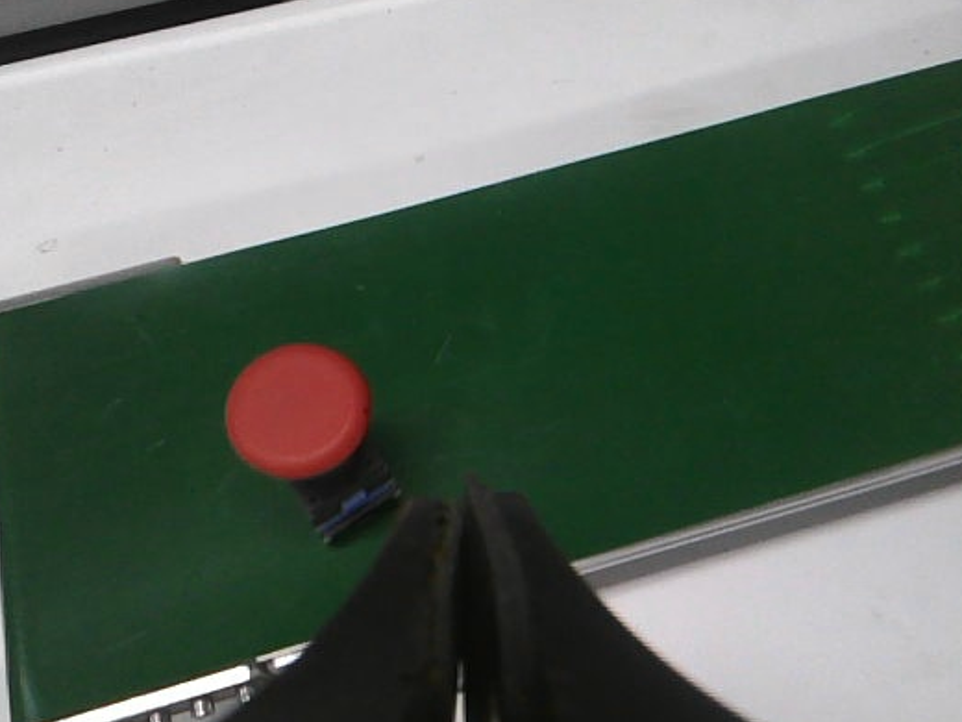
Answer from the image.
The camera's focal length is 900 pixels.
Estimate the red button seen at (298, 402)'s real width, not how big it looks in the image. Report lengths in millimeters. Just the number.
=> 41
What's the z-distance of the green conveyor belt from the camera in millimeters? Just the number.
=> 324
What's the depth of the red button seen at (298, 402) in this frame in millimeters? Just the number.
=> 259
